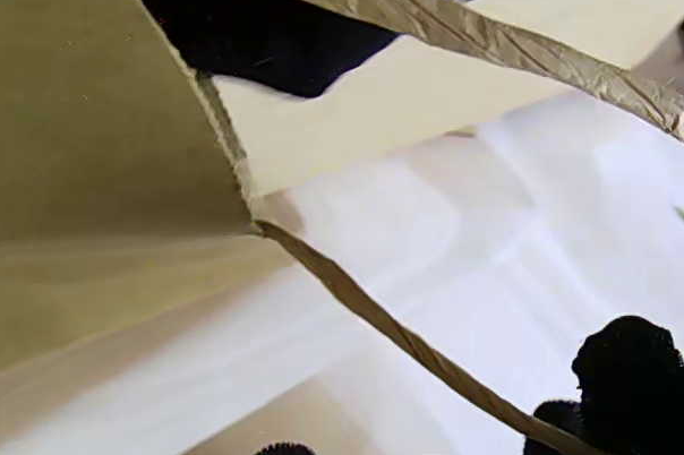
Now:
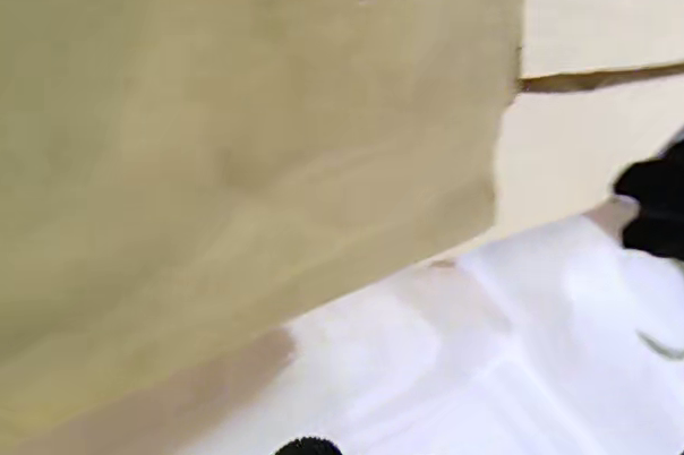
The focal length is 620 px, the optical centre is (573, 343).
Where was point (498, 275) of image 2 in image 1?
[522, 148]
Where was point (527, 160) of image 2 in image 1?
[544, 7]
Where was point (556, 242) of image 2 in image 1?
[586, 109]
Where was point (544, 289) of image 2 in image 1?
[571, 161]
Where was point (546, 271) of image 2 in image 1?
[574, 141]
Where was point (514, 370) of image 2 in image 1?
[538, 249]
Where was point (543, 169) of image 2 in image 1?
[564, 19]
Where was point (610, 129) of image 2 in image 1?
out of view
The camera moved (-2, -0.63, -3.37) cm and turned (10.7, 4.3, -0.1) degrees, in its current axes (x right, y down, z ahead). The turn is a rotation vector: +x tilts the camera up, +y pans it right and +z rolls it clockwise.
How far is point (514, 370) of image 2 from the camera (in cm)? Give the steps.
Same point in image 1: (538, 249)
Lens distortion: small
Corrected for the turn = (538, 249) rotated by (-10.7, -4.3, 0.1) degrees = (492, 365)
Shift in x = 492 - 514 = -22 px
Pixels from centre = 492 - 573 = -81 px
Depth = (focal length × move right - pixels from centre × move ahead) / shift = (620 × (-2) - (-81) × (-3.37)) / (-22) = (-1240 - 272.97) / (-22) = -1512.97 / (-22) = 68.8 cm
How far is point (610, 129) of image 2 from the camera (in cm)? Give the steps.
Same point in image 1: out of view, so can't triangulate
Depth ≈ 67.7 cm
